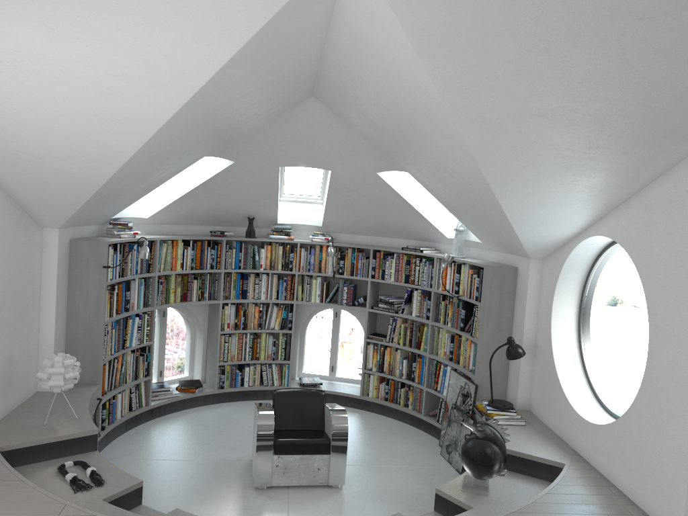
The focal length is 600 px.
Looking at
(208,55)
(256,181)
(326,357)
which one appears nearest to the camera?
(208,55)

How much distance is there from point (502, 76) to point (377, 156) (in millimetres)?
3074

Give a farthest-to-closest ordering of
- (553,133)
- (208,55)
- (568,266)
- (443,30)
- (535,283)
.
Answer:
(535,283), (568,266), (553,133), (208,55), (443,30)

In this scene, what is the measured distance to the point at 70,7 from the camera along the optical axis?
2605mm

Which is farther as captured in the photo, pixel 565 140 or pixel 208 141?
pixel 208 141

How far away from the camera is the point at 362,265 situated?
7.42 metres

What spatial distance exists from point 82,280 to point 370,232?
350 cm

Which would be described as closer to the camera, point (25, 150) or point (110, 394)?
point (25, 150)

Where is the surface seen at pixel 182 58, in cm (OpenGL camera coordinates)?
(-79, 89, -292)

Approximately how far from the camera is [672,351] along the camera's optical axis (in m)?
3.75

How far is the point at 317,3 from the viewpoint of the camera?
2795 millimetres

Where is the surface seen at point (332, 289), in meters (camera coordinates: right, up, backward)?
(-0.15, -0.63, -7.58)

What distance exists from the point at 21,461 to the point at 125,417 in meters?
1.98

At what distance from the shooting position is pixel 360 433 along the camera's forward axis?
22.1ft

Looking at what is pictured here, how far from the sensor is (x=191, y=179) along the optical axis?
6412mm

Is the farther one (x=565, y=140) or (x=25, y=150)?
(x=25, y=150)

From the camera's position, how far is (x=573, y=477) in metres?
4.36

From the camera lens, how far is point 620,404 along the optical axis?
18.7 meters

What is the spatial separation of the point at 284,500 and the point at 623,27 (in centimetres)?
438

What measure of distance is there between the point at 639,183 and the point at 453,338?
303 cm

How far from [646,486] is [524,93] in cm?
273

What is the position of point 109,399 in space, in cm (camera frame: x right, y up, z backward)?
(-235, -160, -599)

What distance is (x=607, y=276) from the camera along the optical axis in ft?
95.0
